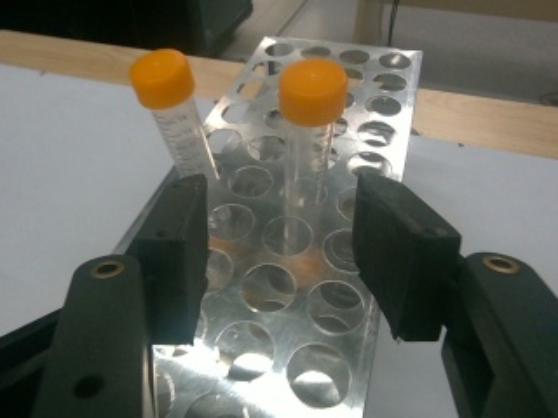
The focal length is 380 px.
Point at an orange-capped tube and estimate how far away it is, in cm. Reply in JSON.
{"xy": [161, 74], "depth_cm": 12.4}
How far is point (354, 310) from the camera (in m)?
0.124
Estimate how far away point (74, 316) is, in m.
0.062
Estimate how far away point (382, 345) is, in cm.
18.9
